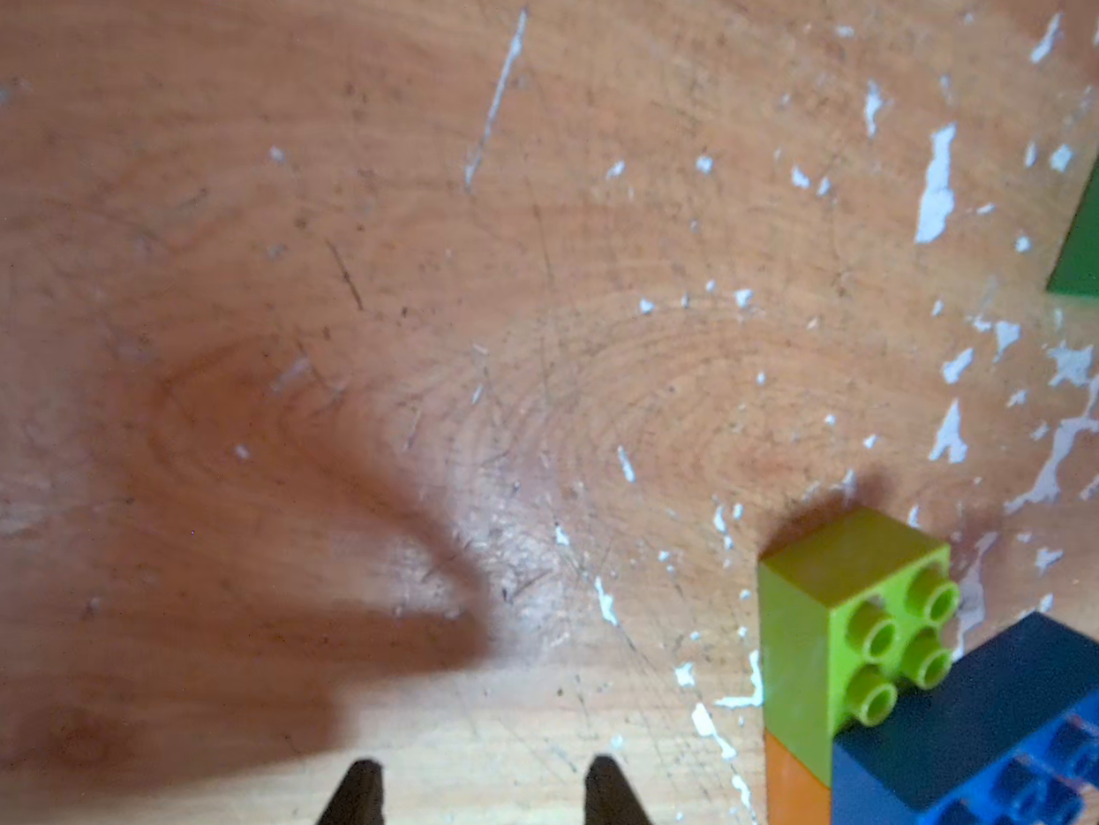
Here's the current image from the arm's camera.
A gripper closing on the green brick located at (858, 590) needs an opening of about 51 mm.
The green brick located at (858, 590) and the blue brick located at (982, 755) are 40 mm apart.
